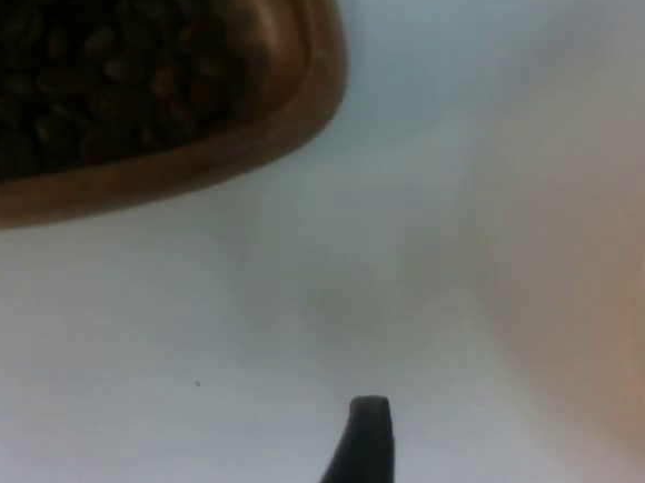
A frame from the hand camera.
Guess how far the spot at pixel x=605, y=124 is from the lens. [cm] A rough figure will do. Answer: It's 17 centimeters away.
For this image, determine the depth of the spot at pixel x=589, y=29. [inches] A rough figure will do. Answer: Roughly 7 inches from the viewpoint.
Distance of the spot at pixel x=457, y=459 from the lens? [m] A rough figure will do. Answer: Roughly 0.16 meters.
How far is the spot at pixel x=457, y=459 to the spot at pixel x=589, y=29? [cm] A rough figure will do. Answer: Around 11 centimeters, point to point.
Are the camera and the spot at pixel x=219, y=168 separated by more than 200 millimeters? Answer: No
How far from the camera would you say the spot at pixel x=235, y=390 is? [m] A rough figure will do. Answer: It's roughly 0.15 meters from the lens.
